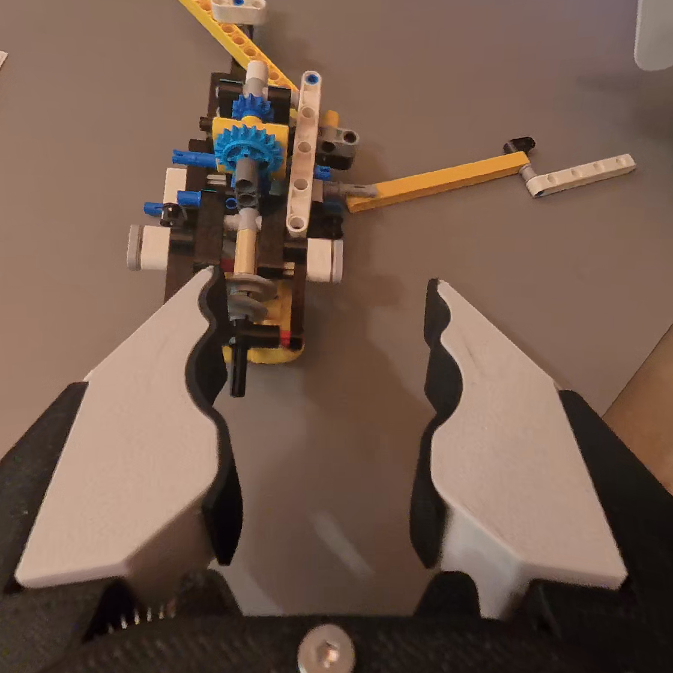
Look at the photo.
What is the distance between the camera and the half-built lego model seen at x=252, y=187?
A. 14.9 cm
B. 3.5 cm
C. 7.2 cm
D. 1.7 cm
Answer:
A
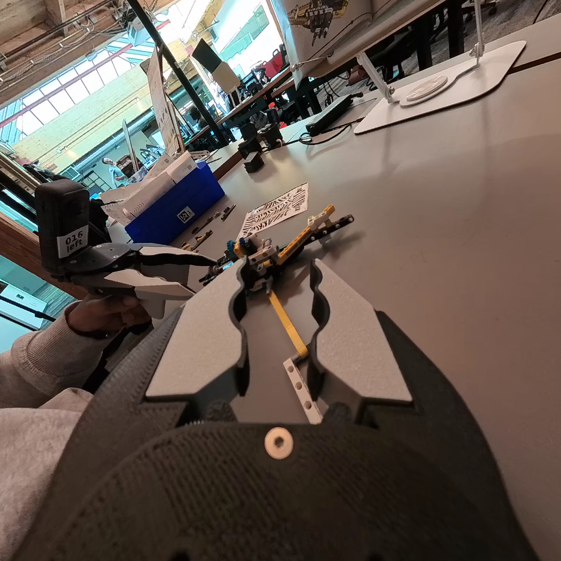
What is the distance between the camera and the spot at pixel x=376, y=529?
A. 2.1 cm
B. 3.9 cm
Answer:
B
